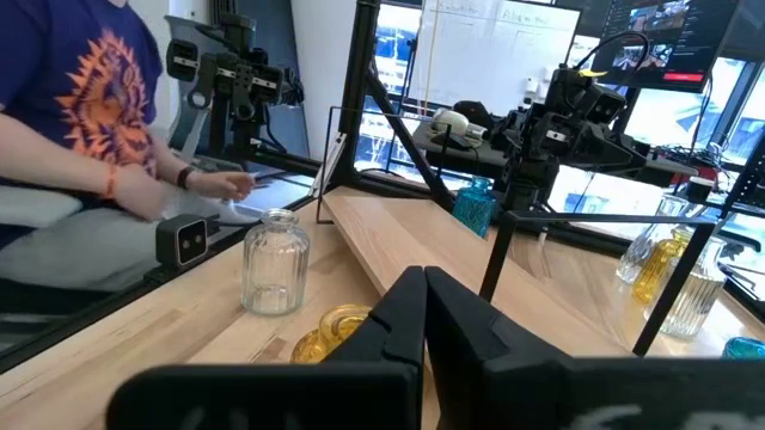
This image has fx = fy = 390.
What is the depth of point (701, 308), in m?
0.480
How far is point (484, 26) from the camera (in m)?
3.018
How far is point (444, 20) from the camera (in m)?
3.071
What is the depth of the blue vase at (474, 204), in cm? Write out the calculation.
Real size ≈ 6.0 cm
Endpoints: (457, 199), (492, 210)
Size in pixels = √((492 − 457)² + (210 − 199)²) = 37 px
Depth = focal length × real size / size in pixels = 390 × 6.0 / 37 = 63.2 cm
